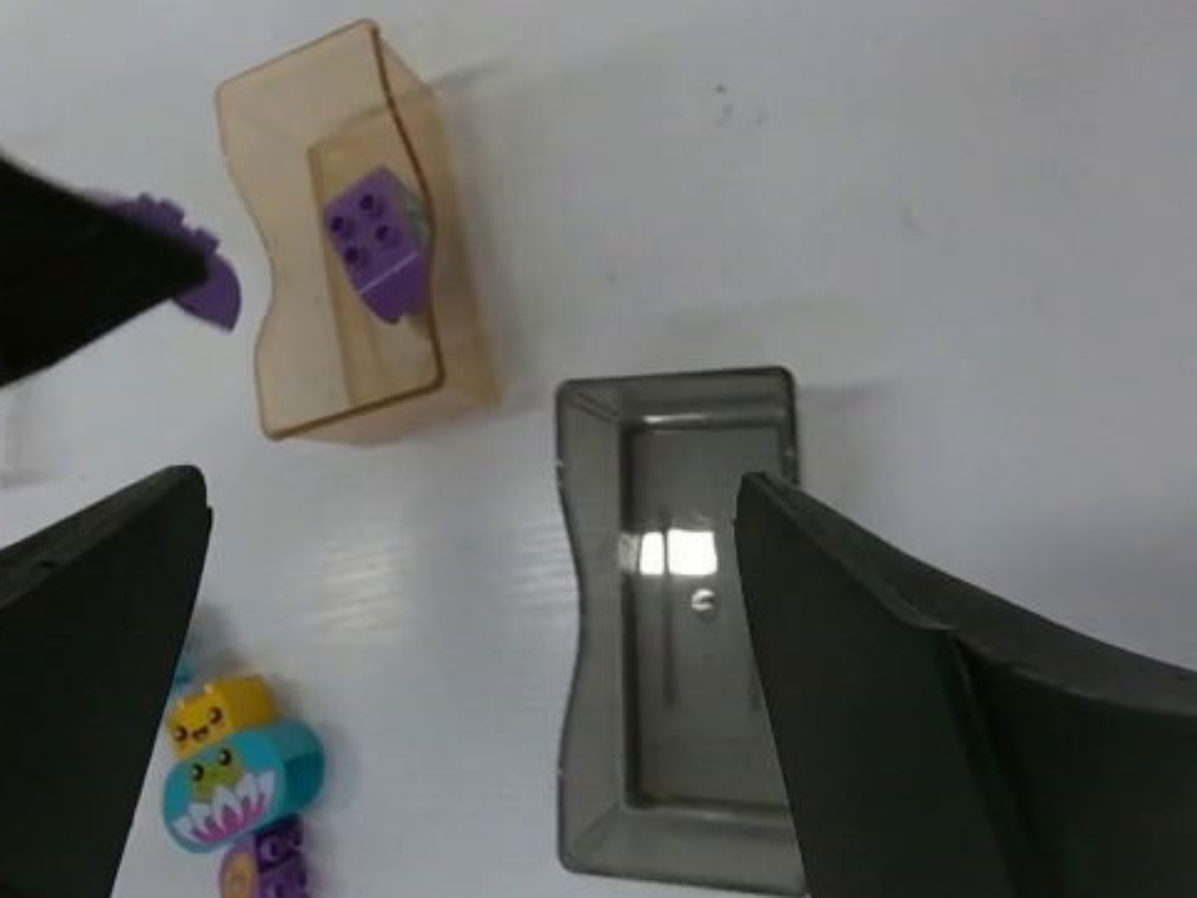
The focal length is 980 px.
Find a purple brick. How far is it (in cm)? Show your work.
Location: (374, 225)
Edge pixels: (343, 267), (428, 225)
Apparent span = sqrt((428 - 343)^2 + (267 - 225)^2) = 95 px
True span: about 4.0 cm
Depth = focal length * true span / apparent span = 980 * 4.0 / 95 = 41.3 cm
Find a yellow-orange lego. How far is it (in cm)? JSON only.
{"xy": [230, 705], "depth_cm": 40.4}
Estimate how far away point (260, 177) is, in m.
0.44
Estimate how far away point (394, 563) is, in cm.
42.0
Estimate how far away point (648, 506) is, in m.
0.38
